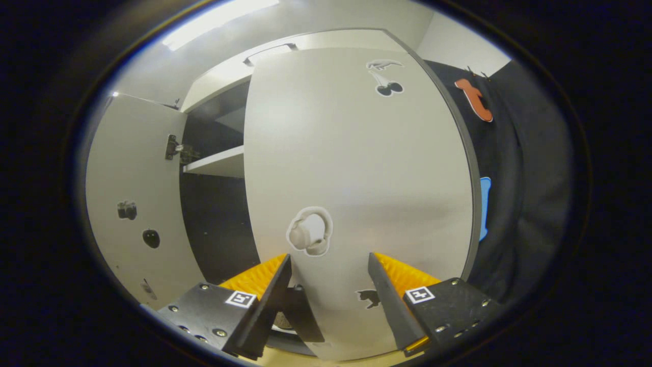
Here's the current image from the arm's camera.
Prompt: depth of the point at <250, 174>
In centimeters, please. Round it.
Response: 16

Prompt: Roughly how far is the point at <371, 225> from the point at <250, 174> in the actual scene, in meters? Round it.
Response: 0.13

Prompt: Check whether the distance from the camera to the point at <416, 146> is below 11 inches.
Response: Yes.

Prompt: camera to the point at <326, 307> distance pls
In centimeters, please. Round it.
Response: 14

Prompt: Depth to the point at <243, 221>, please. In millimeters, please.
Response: 465

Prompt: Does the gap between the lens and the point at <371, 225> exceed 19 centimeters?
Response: No.

